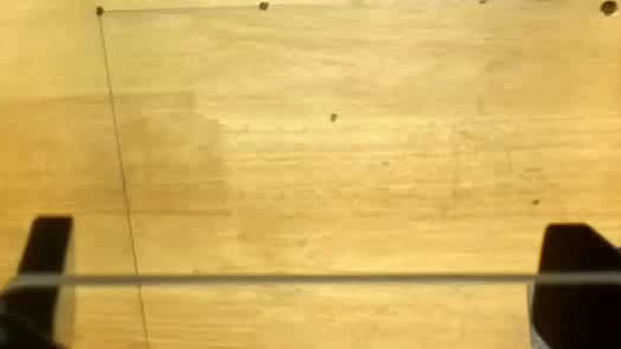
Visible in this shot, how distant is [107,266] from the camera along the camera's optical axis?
634mm

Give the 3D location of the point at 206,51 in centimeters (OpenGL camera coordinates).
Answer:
(-6.6, 7.8, -54.8)

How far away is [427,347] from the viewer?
0.67m

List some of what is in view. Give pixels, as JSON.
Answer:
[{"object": "rubber band", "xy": [309, 278]}]

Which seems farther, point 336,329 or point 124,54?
point 336,329

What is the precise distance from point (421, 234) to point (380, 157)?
0.07m

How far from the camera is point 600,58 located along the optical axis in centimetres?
55.6

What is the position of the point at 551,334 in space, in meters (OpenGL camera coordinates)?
(0.042, -0.028, -0.169)

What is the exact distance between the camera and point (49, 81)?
55.8 centimetres

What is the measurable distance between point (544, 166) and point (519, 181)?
17 millimetres

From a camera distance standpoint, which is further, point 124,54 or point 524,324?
point 524,324

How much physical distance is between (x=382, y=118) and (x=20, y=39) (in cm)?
23.9

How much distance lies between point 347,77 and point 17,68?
0.22 metres

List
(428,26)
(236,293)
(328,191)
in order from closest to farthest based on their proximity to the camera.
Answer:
1. (428,26)
2. (328,191)
3. (236,293)

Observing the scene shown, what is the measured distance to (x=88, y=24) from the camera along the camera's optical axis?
538mm

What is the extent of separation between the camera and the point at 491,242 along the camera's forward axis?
0.62m

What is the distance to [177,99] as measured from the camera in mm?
563

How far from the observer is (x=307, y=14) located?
537 millimetres
